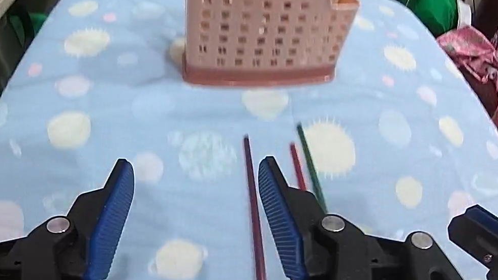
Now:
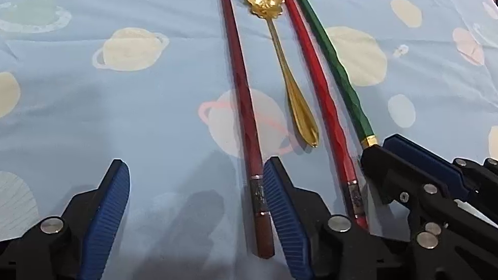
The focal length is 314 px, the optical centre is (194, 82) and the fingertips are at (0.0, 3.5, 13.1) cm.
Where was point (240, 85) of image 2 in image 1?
out of view
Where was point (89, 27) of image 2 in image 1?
[143, 234]
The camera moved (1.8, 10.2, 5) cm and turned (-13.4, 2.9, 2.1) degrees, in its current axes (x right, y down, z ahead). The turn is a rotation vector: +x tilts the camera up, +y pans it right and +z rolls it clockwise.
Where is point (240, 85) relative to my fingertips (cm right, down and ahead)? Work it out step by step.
Match in image 1: out of view, so can't triangulate
Depth by eye ≈ 17.2 cm
Right of the camera = (x − centre x) × depth / focal length = (240 − 194) × 17.2 / 314 = 2.5 cm
Down from the camera = (y − centre y) × depth / focal length = (85 − 82) × 17.2 / 314 = 0.2 cm
From the fingertips = (right, down, depth) − fingertips = (2.5, 0.2, 17.2) − (0.0, 3.5, 13.1) = (2.5, -3.3, 4.1) cm
Between the fingers? no
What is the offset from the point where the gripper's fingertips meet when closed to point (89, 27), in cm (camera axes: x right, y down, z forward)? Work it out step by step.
Match in image 1: (143, 234)
Lens distortion: too large to triangulate
Depth by eye ≈ 19.1 cm
Right of the camera ≈ -6.7 cm
Down from the camera ≈ -3.5 cm
From the fingertips = (right, down, depth) − fingertips = (-6.7, -3.5, 19.1) − (0.0, 3.5, 13.1) = (-6.7, -7.0, 6.0) cm
Between the fingers? no
